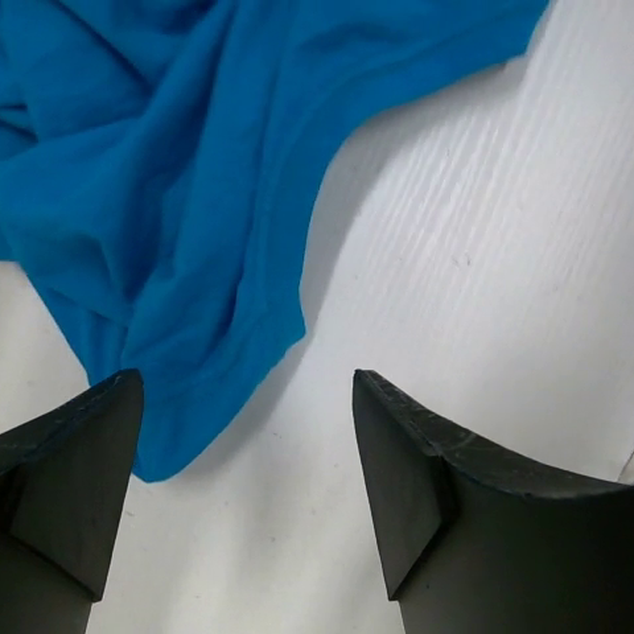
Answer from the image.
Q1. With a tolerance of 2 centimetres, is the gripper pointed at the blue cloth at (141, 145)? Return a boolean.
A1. False

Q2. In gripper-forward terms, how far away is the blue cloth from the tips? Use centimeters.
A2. About 10.2 centimetres.

